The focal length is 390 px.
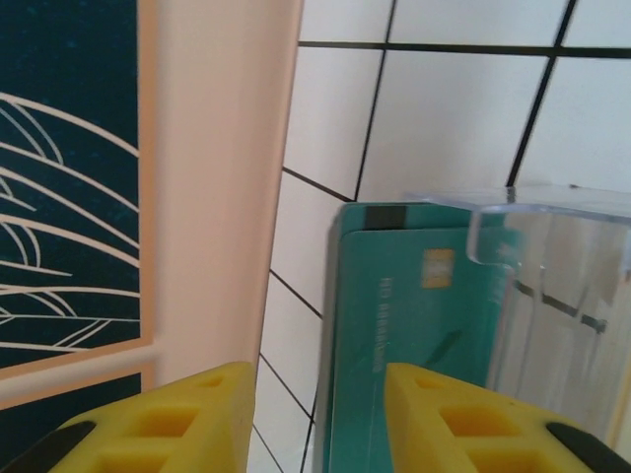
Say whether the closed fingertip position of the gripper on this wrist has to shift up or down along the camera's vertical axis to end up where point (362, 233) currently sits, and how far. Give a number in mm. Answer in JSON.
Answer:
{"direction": "up", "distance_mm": 36}

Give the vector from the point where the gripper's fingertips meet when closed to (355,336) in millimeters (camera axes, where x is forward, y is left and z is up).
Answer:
(8, -10, 9)

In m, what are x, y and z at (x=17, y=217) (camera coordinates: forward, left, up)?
(0.274, 0.211, 0.015)

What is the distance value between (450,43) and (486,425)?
188 millimetres

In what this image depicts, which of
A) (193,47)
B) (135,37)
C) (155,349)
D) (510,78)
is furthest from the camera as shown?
(155,349)

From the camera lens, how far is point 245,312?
1.352 feet

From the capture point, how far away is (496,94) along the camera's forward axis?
18.1cm

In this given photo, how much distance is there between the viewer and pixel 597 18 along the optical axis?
14.7 centimetres

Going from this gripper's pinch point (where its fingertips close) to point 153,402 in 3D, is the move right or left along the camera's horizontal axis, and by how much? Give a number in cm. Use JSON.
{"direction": "left", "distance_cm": 3.1}

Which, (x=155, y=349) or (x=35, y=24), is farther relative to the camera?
(x=155, y=349)

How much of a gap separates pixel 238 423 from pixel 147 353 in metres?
0.34

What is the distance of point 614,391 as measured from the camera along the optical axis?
0.09m

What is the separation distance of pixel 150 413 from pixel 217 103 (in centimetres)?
28.8

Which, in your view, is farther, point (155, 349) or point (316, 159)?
point (155, 349)

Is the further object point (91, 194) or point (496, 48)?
point (91, 194)

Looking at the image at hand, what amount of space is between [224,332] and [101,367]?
4.64 inches

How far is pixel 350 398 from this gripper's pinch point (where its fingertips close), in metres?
0.02

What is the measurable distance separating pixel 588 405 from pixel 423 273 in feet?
0.16

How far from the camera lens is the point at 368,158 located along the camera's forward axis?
25.4cm

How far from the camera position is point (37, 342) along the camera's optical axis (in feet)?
1.04

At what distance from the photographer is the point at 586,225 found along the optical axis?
95 mm

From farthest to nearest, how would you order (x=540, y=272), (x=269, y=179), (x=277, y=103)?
1. (x=269, y=179)
2. (x=277, y=103)
3. (x=540, y=272)

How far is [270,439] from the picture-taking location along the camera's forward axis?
41.2cm

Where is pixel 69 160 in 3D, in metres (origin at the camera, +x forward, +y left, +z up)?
(0.278, 0.176, 0.057)

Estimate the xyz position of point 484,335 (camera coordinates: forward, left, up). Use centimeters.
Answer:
(11.4, -5.0, -2.8)

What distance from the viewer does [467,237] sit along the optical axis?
103 millimetres

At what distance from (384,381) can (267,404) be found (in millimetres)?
339
